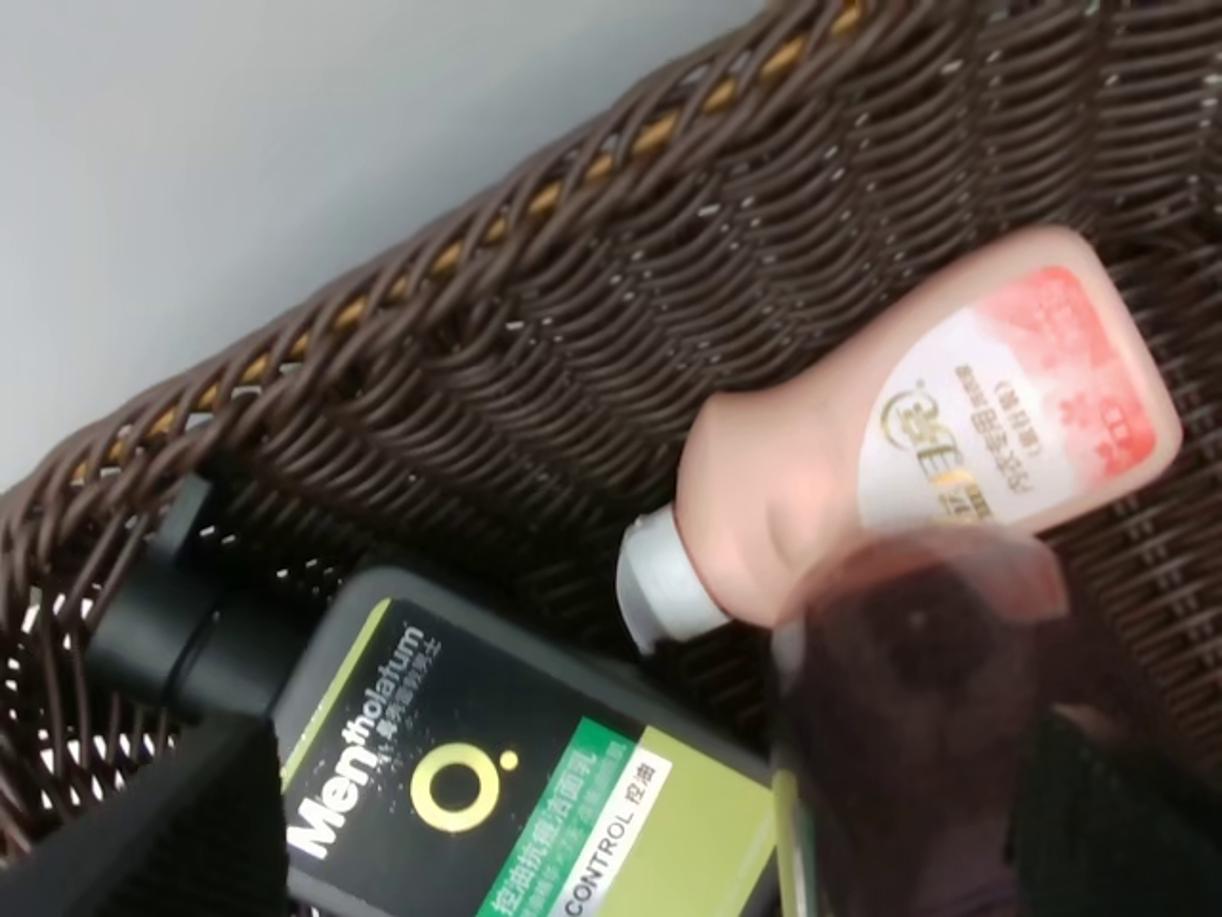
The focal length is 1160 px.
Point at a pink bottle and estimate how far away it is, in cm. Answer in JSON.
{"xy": [917, 430], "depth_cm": 22.2}
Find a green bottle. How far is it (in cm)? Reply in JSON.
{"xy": [480, 805], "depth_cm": 21.3}
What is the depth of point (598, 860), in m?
0.217
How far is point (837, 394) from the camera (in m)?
0.228
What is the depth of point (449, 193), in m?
0.272
